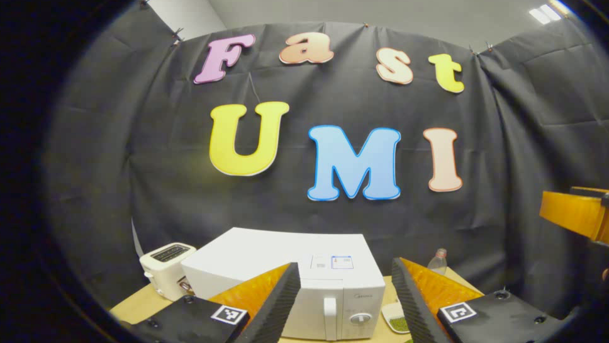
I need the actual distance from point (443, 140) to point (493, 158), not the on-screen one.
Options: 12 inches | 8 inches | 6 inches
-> 12 inches
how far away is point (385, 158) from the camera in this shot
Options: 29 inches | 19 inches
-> 29 inches
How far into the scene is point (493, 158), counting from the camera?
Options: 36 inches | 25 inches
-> 25 inches
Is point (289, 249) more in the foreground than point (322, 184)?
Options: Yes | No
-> Yes
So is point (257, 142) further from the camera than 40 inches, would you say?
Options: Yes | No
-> No
